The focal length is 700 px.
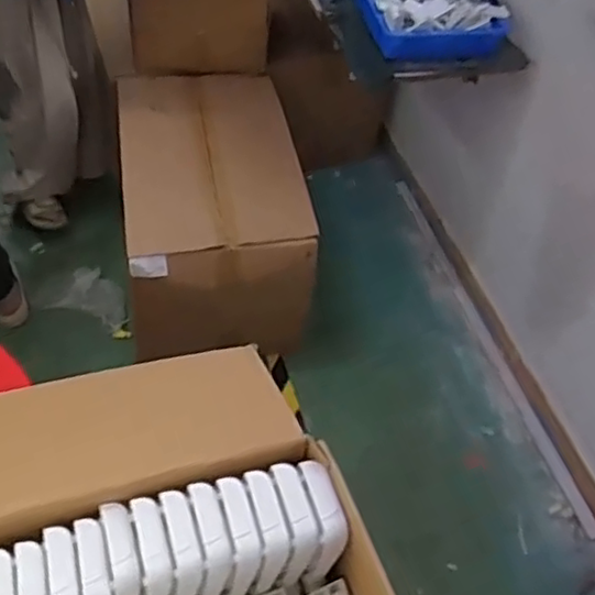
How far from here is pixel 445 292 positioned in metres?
2.148

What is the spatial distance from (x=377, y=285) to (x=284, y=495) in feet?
4.822

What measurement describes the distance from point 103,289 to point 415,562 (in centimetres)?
110.2

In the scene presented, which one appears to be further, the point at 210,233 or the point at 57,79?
the point at 57,79

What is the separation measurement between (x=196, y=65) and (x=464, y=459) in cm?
131.7

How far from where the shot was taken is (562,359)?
5.948 ft

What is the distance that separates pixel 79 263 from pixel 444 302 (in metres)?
1.106

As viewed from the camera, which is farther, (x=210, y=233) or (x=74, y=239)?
(x=74, y=239)

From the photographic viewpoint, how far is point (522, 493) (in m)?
1.797

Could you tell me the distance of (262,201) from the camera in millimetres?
1692

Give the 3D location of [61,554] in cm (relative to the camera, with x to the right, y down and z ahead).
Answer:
(-23.9, 25.7, 71.9)

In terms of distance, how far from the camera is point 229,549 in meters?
0.727

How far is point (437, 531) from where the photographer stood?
1.745m

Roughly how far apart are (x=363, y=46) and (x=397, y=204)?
80.7cm

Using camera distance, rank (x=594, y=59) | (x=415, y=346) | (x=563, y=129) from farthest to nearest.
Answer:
(x=415, y=346)
(x=563, y=129)
(x=594, y=59)

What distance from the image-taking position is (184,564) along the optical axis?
0.714 meters

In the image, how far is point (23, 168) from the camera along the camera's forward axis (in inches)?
81.89

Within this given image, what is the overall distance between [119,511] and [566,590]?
4.261 ft

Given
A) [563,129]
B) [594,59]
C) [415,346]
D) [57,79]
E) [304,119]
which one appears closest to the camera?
[594,59]

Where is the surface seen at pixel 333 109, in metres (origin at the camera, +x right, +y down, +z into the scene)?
(0.119, -0.619, 2.253)

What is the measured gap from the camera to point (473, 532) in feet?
5.687

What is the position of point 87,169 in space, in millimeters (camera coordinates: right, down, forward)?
(-658, -400, 2128)

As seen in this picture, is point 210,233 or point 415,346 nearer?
point 210,233
